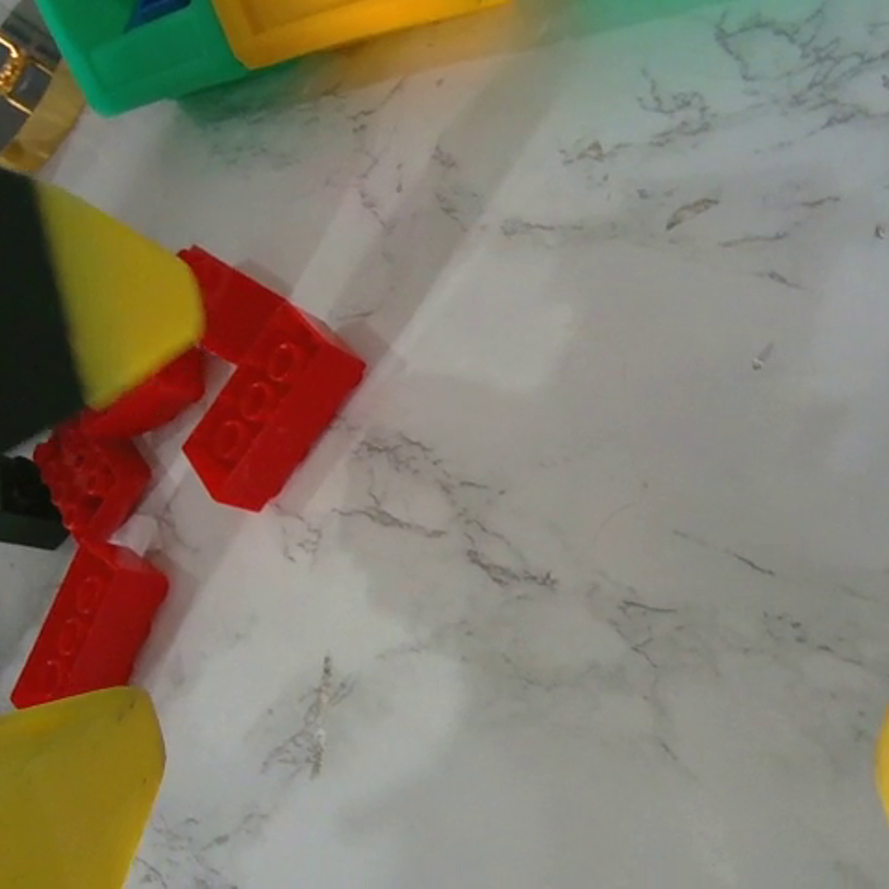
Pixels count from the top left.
1. Given the gripper's current pointing direction, how far ahead of the fingertips is the red legos at pixel column 275, row 399 in inches?
6.0 in
2. Is the red legos at pixel column 275, row 399 within 2 in of the gripper's line of approach? (Y/N)
N
